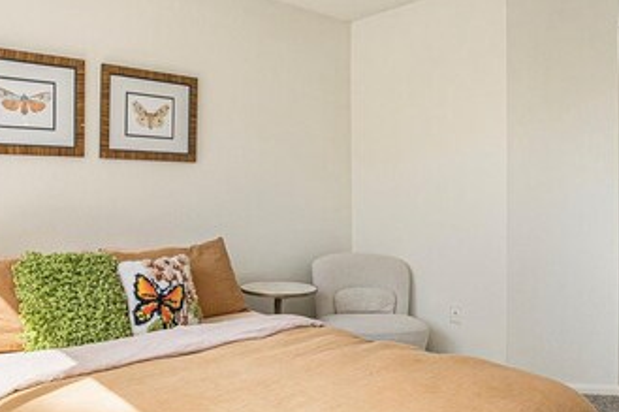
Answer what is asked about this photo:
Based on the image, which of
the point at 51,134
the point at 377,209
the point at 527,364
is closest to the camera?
the point at 51,134

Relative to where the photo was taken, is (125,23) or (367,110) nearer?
(125,23)

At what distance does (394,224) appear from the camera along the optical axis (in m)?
4.24

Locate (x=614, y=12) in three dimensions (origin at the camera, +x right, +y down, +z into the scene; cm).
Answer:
(182, -118, 363)

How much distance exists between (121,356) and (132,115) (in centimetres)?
159

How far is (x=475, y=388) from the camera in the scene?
6.07 feet

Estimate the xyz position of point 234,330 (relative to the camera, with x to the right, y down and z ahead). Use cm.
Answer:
(-34, 54, 241)

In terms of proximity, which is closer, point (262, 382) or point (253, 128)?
point (262, 382)

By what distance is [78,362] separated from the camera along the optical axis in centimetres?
191

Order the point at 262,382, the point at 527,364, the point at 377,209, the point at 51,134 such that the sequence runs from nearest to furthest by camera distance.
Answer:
the point at 262,382 → the point at 51,134 → the point at 527,364 → the point at 377,209

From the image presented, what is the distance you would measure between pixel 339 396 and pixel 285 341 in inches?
25.1

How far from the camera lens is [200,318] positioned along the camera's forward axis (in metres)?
2.69

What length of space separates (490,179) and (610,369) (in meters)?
1.36

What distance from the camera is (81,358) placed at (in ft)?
6.43

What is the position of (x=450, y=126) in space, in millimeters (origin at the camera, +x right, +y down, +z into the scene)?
(936, -538, 3938)

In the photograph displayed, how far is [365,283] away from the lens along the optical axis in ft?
13.2

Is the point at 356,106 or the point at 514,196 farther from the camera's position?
the point at 356,106

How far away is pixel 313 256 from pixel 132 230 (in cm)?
148

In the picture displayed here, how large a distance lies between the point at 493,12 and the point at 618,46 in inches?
29.6

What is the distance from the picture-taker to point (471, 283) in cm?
384

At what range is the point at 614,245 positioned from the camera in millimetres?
3634

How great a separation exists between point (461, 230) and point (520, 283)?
1.60 feet

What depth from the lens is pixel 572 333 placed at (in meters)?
3.69
